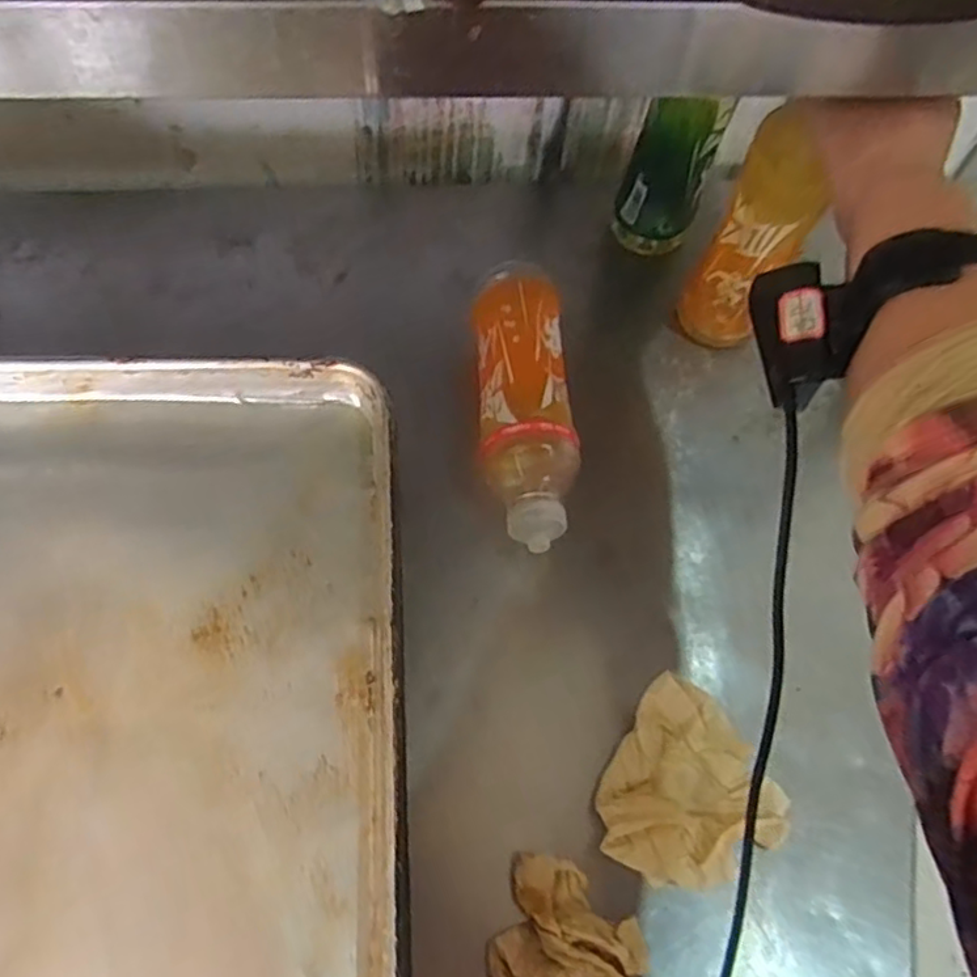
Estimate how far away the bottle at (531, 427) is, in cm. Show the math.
Edge pixels: (518, 267), (533, 553)
Physical size ≈ 21.1 cm
Size in pixels = sqrt((533 - 518)^2 + (553 - 267)^2) = 286 px
Focal length ≈ 740 px
Distance = focal length * physical size / size in pixels = 740 * 21.1 / 286 = 54.6 cm
